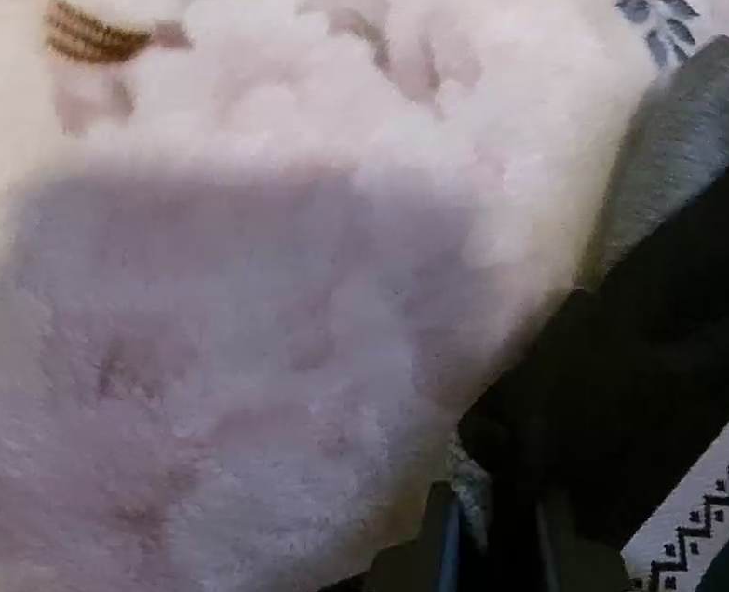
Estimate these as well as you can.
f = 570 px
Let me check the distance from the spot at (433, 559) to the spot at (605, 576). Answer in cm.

about 2.9 cm

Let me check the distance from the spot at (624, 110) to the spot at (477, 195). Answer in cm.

about 6.9 cm

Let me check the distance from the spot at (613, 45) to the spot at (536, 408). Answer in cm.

about 12.7 cm

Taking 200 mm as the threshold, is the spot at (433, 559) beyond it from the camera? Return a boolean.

false

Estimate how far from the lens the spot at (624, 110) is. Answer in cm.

about 16.1 cm

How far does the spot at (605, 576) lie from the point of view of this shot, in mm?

about 76 mm

